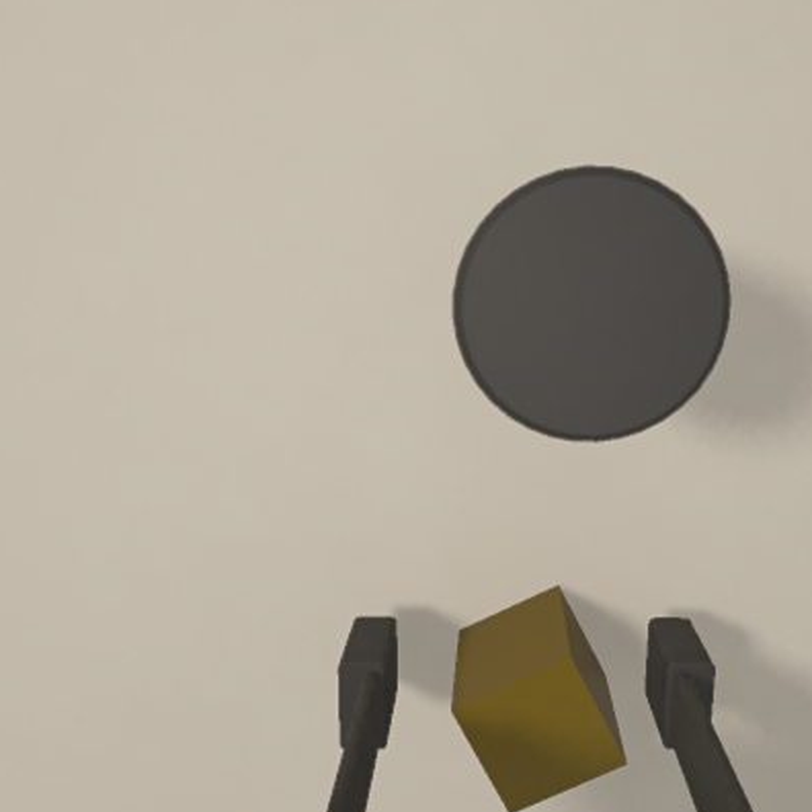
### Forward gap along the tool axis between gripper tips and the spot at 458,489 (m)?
0.009 m

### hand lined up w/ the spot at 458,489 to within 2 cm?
no

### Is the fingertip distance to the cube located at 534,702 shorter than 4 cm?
yes

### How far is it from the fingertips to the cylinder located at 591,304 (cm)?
10.3 cm

